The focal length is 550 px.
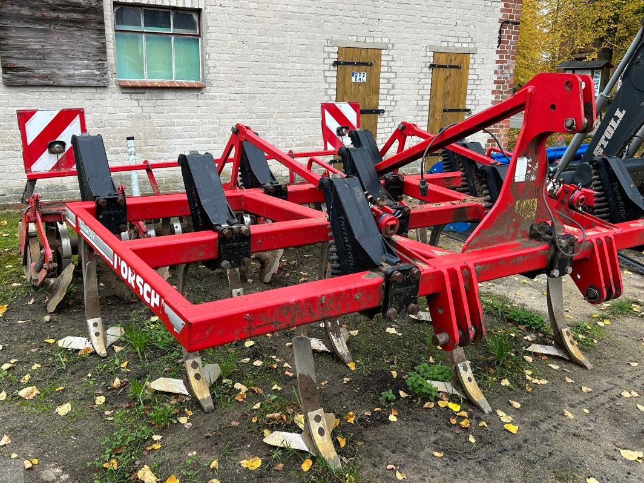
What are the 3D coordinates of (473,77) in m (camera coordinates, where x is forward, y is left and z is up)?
(9.50, -2.64, 2.86)

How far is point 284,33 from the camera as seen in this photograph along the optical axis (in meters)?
7.82

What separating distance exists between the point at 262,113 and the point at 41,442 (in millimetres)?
6023

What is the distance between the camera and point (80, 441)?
2696 millimetres

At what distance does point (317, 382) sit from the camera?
327 cm

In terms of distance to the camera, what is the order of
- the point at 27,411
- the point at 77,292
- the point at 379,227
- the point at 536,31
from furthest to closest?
the point at 536,31 → the point at 77,292 → the point at 27,411 → the point at 379,227

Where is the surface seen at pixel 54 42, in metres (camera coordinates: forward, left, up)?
(6.51, 3.17, 2.37)

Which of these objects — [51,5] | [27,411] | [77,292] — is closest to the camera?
[27,411]

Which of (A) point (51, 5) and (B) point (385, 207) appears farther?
(A) point (51, 5)

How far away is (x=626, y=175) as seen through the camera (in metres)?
3.57

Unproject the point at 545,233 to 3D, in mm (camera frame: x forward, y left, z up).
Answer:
(2827, -1148, 40)

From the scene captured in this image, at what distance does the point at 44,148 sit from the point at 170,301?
3207 millimetres

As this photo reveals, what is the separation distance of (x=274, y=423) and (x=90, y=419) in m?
0.94

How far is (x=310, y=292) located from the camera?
2.16 meters

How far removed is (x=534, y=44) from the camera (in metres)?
21.2

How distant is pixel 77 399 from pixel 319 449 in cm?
143

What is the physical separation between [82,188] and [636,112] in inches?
161

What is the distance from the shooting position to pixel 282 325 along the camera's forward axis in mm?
2122

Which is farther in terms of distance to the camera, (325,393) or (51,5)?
(51,5)

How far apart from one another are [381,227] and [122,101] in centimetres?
567

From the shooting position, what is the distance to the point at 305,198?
4.46m

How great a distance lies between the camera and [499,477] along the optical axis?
249cm

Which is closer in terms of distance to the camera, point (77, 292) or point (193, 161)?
point (193, 161)
